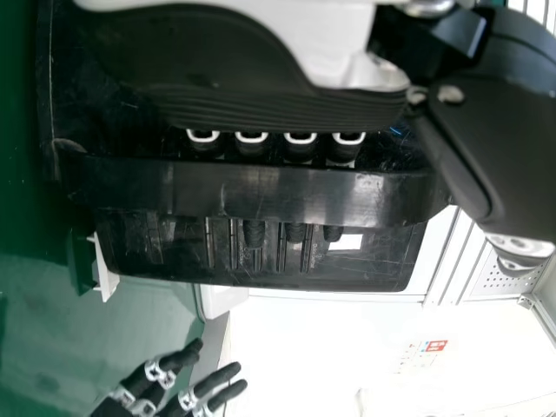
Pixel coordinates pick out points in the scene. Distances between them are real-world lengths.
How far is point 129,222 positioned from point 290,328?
0.675 m

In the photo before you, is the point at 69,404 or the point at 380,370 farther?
the point at 380,370

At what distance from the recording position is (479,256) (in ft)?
2.092

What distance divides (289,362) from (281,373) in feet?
0.204

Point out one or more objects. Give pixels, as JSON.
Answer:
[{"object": "handle", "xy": [261, 192]}]

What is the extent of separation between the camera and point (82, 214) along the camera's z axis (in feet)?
0.746

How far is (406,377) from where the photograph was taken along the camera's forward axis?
0.923m

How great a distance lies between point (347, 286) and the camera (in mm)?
236

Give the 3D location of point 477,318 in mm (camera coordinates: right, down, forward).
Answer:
(511, 313, 779)

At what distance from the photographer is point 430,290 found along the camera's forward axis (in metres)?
0.693

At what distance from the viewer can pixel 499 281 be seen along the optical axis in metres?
0.682

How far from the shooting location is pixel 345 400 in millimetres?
955

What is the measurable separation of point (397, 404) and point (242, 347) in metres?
0.540

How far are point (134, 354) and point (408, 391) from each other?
0.963 meters

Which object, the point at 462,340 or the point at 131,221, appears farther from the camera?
the point at 462,340

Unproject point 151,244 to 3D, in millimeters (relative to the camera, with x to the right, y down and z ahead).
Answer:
(-90, 30, 218)

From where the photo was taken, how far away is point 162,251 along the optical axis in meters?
0.220

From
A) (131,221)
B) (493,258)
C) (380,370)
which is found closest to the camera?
(131,221)
